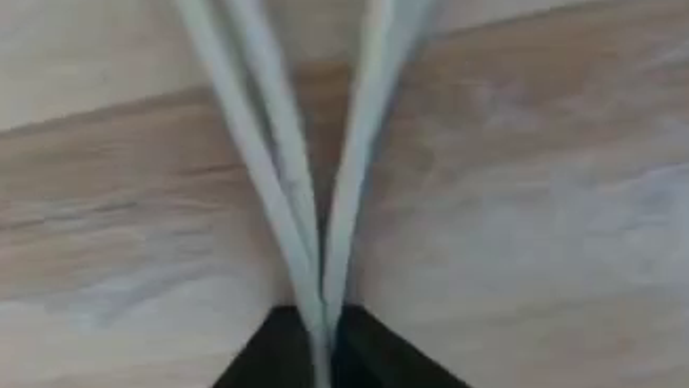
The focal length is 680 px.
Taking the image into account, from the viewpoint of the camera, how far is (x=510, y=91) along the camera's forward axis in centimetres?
9.1

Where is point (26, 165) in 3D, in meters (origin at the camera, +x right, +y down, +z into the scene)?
(-0.046, -0.004, 0.092)

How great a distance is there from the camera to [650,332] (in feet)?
0.372

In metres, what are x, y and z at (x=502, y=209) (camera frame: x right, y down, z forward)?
(0.022, 0.002, 0.100)

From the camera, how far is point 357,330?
0.096m

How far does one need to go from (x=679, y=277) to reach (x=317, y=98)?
6.1cm

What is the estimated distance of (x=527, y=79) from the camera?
0.296 feet

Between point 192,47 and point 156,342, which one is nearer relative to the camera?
point 192,47

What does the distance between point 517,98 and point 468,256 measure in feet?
0.083

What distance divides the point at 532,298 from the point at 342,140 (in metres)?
0.040

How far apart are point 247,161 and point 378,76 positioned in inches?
0.83

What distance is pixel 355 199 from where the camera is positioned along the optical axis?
9.7 cm

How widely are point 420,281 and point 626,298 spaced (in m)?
0.031

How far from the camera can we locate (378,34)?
8.5 centimetres

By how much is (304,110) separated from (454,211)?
0.087 ft

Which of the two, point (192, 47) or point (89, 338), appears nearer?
point (192, 47)

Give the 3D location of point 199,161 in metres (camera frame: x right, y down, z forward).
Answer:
(-0.020, -0.005, 0.094)

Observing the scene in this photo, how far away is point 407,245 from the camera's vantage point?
0.103 metres

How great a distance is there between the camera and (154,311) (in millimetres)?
107

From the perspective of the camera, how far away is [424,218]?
0.100 metres

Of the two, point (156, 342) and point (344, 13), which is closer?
point (344, 13)
